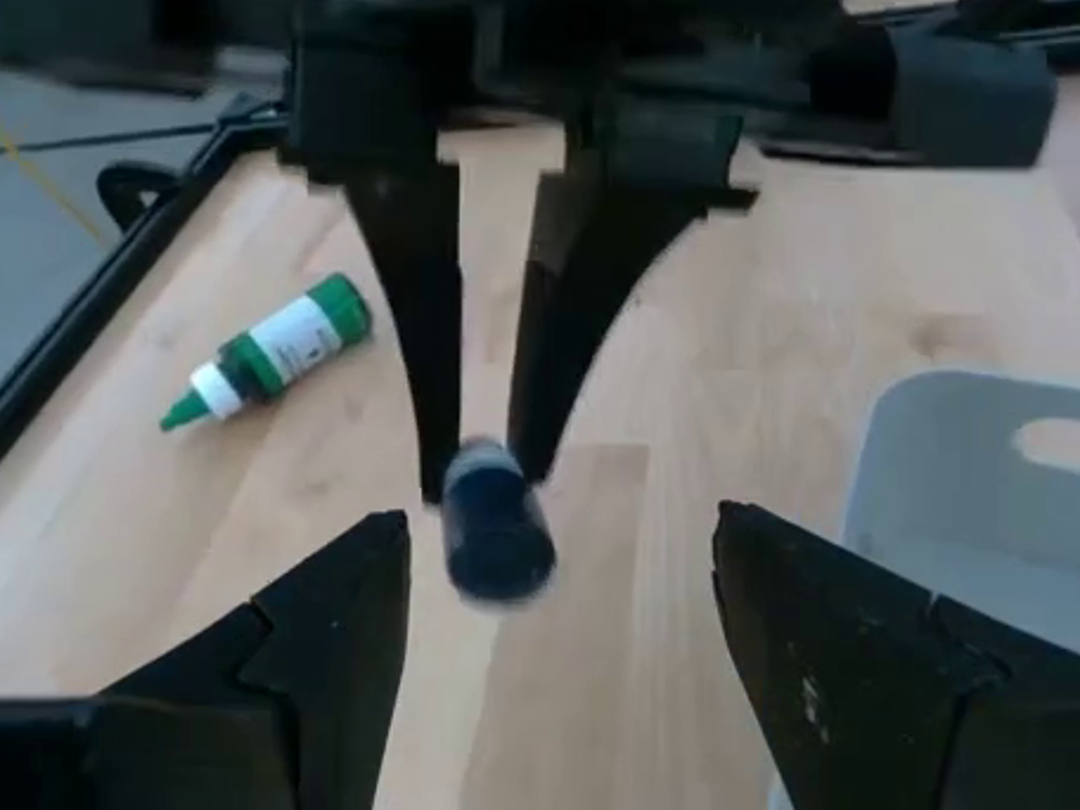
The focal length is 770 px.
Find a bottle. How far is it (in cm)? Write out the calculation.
Position in the image: (323, 323)
Endpoints: (162, 427), (360, 298)
Apparent size = √((360 - 162)² + (427 - 298)²) = 236 px
Actual size ≈ 11.8 cm
Distance = focal length · actual size / apparent size = 770 · 11.8 / 236 = 38.5 cm
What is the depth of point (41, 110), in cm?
336.5
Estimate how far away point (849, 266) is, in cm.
37.1
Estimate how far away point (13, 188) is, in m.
2.828
